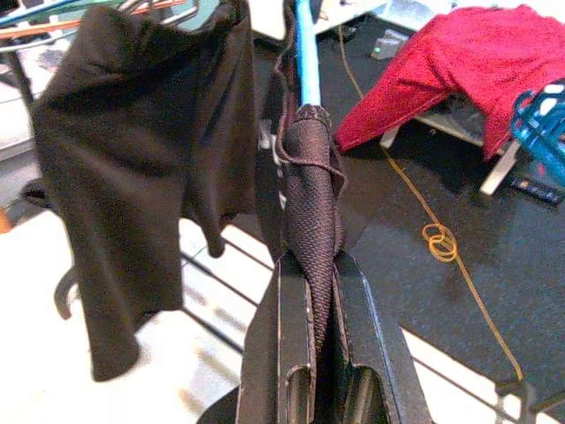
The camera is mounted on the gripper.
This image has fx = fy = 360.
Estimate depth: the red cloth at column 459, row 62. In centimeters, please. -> 108.9 cm
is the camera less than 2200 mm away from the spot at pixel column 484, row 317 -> yes
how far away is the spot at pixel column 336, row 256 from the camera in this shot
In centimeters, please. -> 8.5 cm
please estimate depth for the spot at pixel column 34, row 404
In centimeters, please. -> 71.8 cm
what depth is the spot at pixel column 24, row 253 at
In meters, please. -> 0.908 m
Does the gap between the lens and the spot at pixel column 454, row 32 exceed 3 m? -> no
